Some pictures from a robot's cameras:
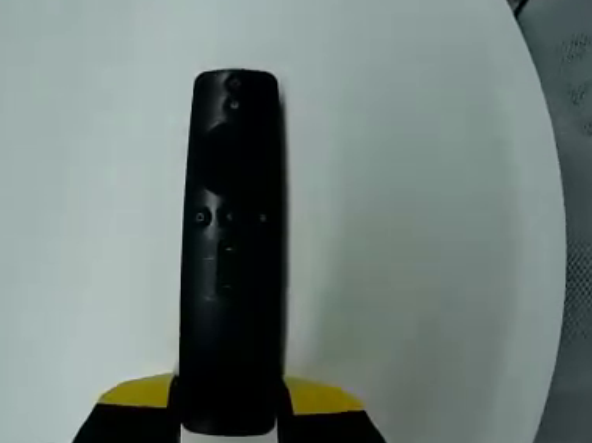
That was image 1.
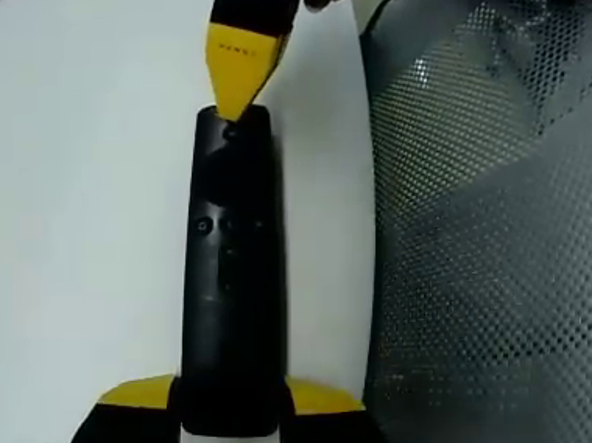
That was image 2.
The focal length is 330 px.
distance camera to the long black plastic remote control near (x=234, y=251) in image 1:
11.1 cm
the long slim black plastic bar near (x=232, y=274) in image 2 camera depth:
11.0 cm
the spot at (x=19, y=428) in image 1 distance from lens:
9.9 cm
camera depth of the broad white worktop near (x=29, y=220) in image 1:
12.0 cm
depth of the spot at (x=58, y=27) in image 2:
18.9 cm
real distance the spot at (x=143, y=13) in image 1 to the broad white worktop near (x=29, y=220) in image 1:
13.3 cm
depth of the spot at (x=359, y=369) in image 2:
12.9 cm
